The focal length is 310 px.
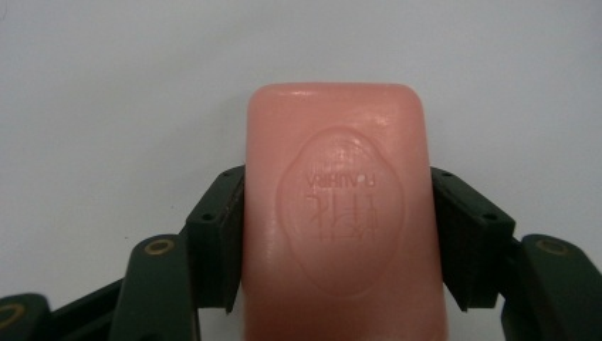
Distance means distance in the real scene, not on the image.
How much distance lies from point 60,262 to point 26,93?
0.07 metres

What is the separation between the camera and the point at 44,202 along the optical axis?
11.0 centimetres

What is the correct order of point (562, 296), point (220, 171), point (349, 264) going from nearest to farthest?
point (562, 296), point (349, 264), point (220, 171)

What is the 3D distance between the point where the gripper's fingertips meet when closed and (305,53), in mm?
56

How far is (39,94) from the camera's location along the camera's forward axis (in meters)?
0.12

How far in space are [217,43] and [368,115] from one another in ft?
0.25

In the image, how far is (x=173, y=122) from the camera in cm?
11.7

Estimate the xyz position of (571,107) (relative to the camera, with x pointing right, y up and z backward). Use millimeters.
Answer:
(104, 24, -118)

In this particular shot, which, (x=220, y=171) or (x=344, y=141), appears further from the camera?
(x=220, y=171)

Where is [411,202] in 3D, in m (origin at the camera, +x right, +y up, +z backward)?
(0.028, -0.008, -0.079)

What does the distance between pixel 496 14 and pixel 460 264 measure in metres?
0.11

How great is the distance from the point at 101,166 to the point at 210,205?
0.216ft

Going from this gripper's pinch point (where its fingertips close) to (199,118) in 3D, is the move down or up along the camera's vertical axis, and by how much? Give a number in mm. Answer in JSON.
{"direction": "up", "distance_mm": 27}

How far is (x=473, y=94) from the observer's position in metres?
0.12

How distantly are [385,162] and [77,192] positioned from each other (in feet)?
0.35

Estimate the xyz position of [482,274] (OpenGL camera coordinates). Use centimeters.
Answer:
(4.1, -2.4, -7.0)

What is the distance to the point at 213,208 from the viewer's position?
0.07m

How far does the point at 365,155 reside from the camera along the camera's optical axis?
0.08 meters

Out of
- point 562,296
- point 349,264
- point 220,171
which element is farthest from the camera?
point 220,171

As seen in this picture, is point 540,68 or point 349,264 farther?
point 540,68

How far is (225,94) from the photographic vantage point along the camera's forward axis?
0.12 m

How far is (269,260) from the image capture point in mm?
75

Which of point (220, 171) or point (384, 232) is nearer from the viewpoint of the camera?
point (384, 232)

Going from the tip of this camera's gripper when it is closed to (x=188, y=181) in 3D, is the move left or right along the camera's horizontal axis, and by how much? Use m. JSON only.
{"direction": "left", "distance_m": 0.050}

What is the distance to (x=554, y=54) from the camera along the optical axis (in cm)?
12.3

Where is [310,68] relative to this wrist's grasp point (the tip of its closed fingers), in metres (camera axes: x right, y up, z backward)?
(-0.006, 0.048, -0.009)

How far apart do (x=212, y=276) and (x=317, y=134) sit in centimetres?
4.3
